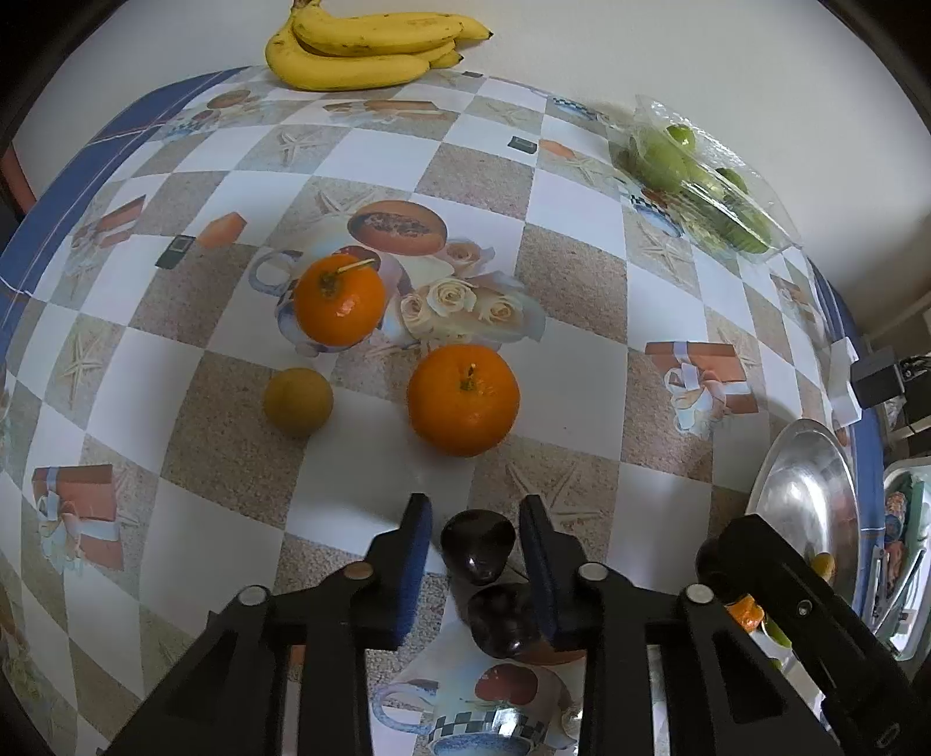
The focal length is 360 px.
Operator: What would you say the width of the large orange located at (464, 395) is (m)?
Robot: I'd estimate 0.038 meters.
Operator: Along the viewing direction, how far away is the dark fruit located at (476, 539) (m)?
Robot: Estimated at 0.111 meters.
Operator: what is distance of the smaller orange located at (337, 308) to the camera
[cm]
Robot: It's roughly 11.9 centimeters from the lens.
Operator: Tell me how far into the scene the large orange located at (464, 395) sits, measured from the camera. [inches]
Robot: Roughly 4.5 inches.
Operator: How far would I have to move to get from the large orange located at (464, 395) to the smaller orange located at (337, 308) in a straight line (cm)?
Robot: 5.6 centimeters or so.
